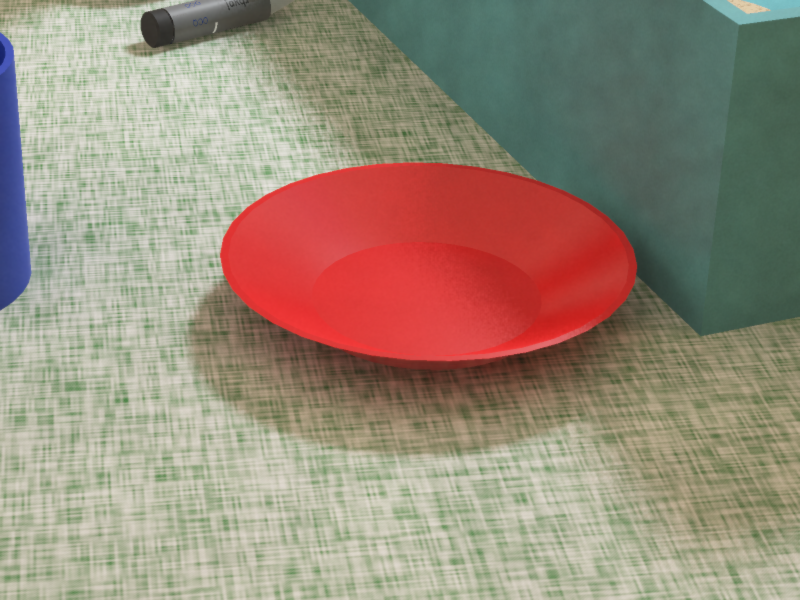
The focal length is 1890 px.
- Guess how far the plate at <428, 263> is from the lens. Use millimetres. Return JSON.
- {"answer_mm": 717}
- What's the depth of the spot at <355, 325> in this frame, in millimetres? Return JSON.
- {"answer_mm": 676}
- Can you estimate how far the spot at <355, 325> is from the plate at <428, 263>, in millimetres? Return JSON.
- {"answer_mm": 55}
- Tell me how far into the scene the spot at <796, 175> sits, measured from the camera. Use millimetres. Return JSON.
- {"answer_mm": 665}
